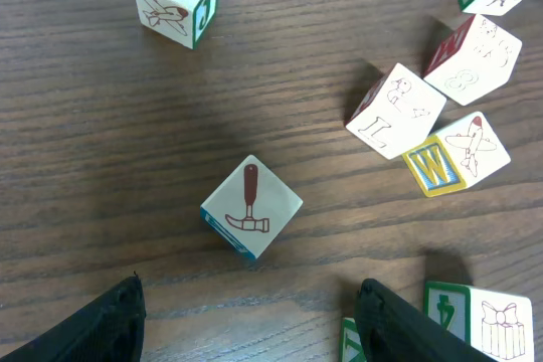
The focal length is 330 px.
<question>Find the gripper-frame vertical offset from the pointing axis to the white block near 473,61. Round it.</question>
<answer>up: 5 cm</answer>
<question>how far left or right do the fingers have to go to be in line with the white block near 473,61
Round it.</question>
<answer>right: 12 cm</answer>
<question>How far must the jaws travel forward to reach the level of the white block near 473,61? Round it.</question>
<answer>approximately 11 cm</answer>
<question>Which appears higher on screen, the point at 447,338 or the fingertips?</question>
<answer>the fingertips</answer>
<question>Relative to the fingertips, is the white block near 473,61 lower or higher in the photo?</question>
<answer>higher</answer>
